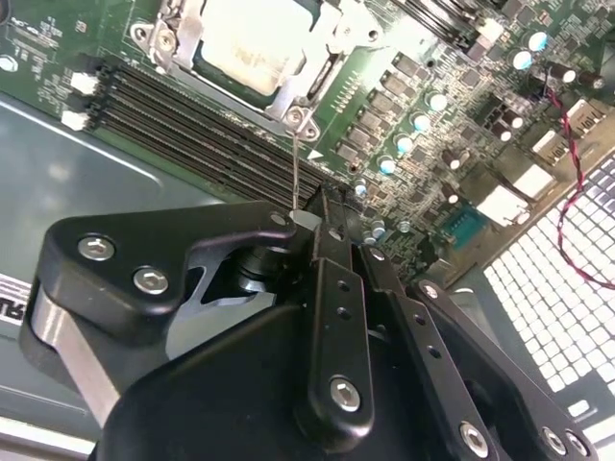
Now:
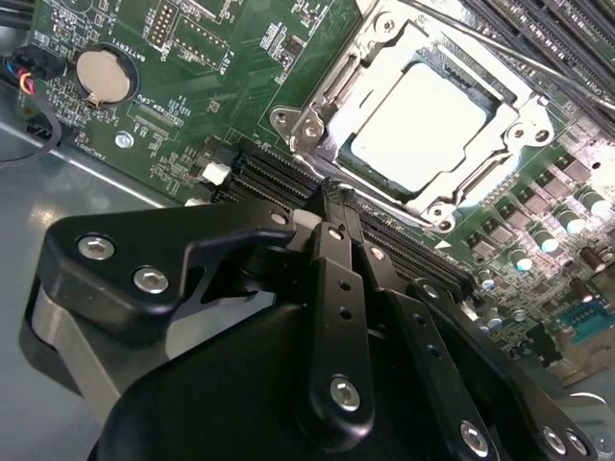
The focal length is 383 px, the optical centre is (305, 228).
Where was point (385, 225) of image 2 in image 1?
[257, 137]
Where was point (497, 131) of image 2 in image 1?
[327, 30]
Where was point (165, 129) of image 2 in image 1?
[43, 51]
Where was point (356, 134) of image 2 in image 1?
[203, 41]
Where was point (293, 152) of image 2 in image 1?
[155, 65]
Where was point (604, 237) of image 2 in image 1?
[459, 138]
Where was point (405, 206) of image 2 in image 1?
[266, 113]
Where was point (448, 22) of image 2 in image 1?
out of view
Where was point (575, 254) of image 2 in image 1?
[437, 157]
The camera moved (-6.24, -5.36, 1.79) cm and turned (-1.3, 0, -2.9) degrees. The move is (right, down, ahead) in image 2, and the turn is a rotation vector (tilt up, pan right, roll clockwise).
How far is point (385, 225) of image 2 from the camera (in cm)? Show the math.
Match in image 1: (257, 137)
Lens distortion: small
With the camera's turn undone = (257, 137) rotated by (1.3, 0, 2.9) degrees = (262, 125)
Shift in x = 262 - 385 = -123 px
Pixels from centre = 262 - 305 = -43 px
Depth = (focal length * move right - pixels from centre * move ahead) / shift = (383 * (-6.24) - (-43) * 1.79) / (-123) = (-2389.92 - (-76.97)) / (-123) = -2312.95 / (-123) = 18.8 cm
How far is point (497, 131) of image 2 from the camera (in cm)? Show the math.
Match in image 1: (327, 30)
Lens distortion: small
With the camera's turn undone = (327, 30) rotated by (1.3, 0, 2.9) degrees = (338, 20)
Shift in x = 338 - 497 = -159 px
Pixels from centre = 338 - 305 = 33 px
Depth = (focal length * move right - pixels from centre * move ahead) / shift = (383 * (-6.24) - 33 * 1.79) / (-159) = (-2389.92 - 59.07) / (-159) = -2448.99 / (-159) = 15.4 cm
